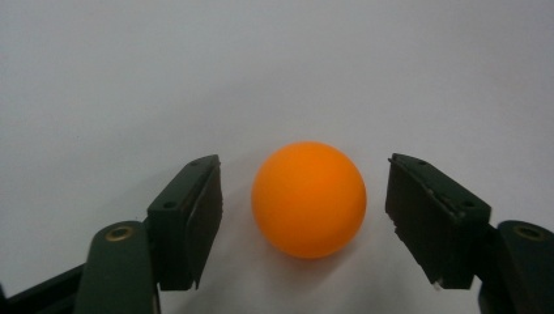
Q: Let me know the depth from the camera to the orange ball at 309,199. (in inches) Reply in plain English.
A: Close to 3.4 in.
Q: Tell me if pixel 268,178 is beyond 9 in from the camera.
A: No
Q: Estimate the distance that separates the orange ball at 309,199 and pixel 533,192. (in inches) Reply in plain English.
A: Roughly 5.3 in.
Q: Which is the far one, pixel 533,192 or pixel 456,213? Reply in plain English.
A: It would be pixel 533,192.
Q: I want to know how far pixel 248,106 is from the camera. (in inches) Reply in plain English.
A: The camera is 5.9 in from pixel 248,106.
